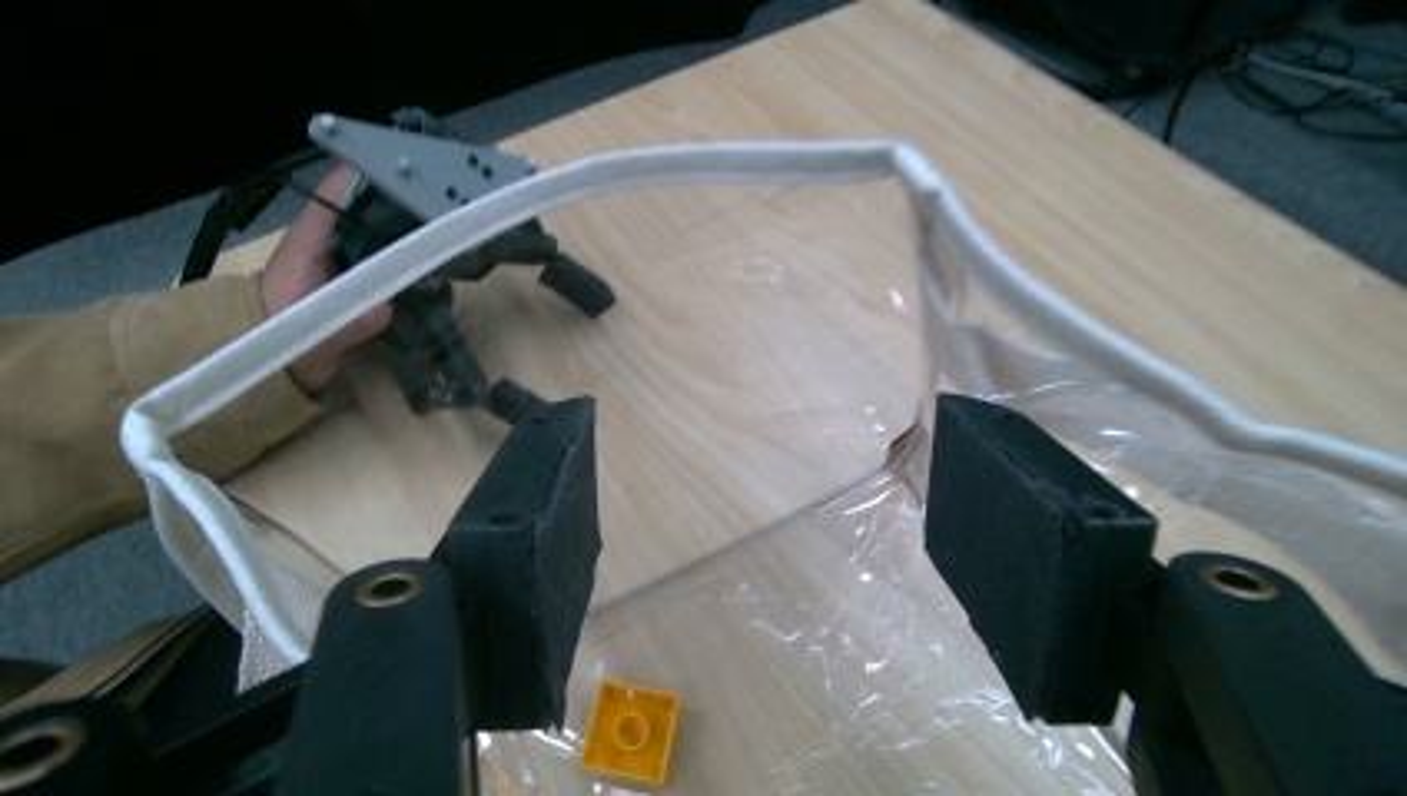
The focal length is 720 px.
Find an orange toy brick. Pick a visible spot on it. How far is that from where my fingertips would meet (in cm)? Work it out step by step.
Where the fingertips would meet: at (759, 440), depth ≈ 11.2 cm
Orange toy brick: at (628, 751), depth ≈ 26.5 cm
Ahead = object depth − fingertip depth = 26.5 − 11.2 = 15.3 cm
Right of the fingertips ≈ -3.6 cm
Down from the fingertips ≈ 12.4 cm
Straight-line distance = √(ahead² + right² + down²) = √(15.3² + (-3.6)² + 12.4²) = 20.0 cm
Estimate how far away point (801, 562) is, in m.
0.324
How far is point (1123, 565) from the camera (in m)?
0.069
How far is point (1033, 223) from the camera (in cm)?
43.6
